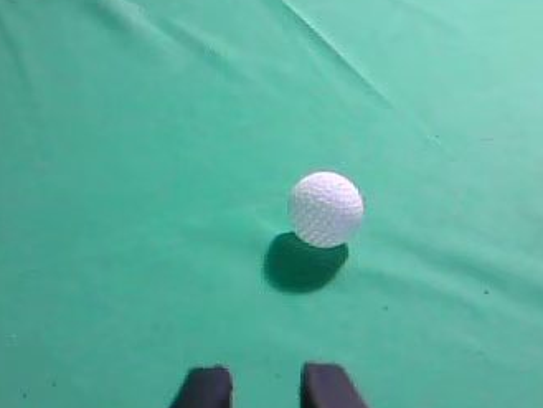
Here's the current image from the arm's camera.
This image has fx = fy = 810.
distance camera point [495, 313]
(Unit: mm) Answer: 400
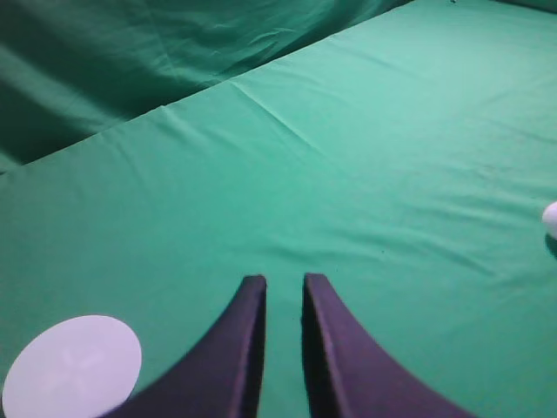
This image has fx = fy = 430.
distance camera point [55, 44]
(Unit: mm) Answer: 625
